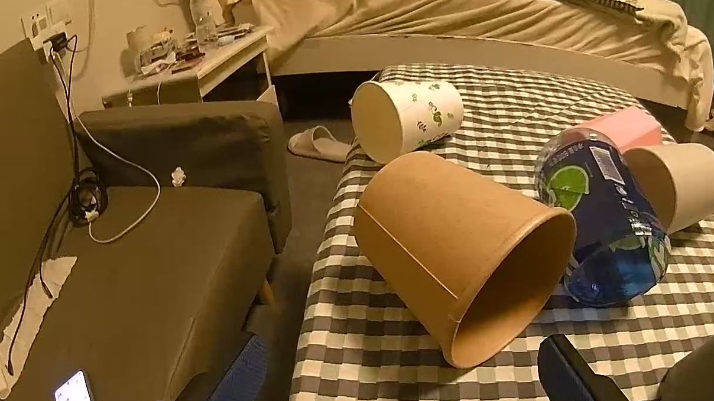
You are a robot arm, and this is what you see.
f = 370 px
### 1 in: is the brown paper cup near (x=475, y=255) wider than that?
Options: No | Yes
Yes

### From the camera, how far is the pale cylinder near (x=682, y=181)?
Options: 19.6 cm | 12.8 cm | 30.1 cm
19.6 cm

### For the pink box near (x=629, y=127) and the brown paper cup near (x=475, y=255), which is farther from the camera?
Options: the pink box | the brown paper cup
the pink box

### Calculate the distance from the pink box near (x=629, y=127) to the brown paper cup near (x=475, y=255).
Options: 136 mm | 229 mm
229 mm

